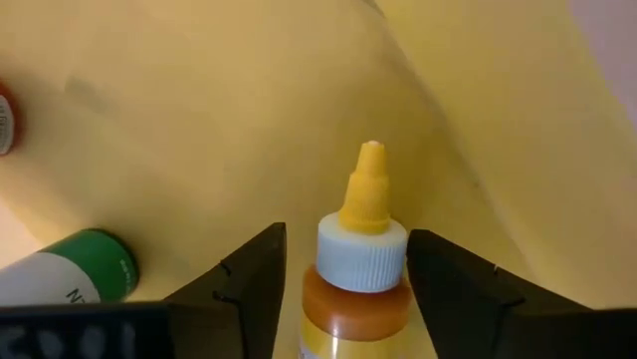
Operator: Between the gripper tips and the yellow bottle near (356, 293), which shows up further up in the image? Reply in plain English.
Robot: The gripper tips are further up in the image.
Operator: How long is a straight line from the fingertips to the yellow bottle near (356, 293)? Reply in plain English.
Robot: That's about 22 millimetres.
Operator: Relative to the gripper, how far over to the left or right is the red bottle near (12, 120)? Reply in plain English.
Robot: Should be 127 millimetres left.
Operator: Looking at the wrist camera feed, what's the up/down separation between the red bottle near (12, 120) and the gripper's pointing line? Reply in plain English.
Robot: Move 36 millimetres up.
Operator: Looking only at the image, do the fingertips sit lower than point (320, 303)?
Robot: No.
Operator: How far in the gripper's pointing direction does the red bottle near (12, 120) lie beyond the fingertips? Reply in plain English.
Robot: 24 millimetres from the fingertips.
